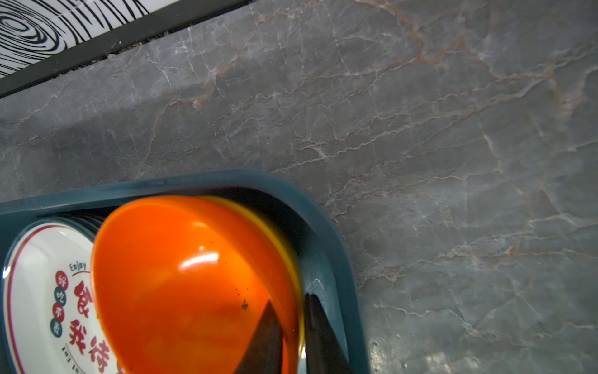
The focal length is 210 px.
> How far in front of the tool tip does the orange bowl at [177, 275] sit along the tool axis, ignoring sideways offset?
2.3 cm
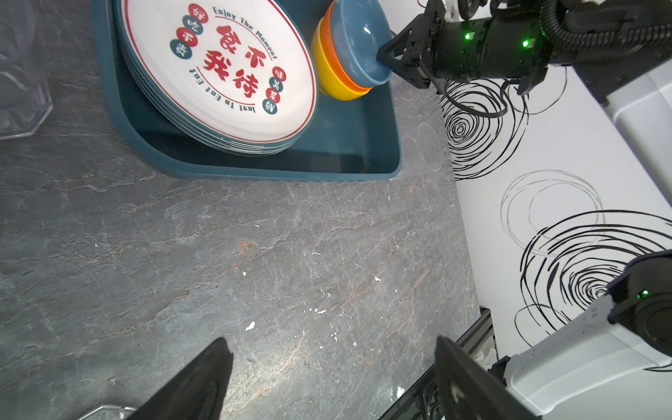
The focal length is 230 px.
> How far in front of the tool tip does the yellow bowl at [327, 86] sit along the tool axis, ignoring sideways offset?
32.2 cm
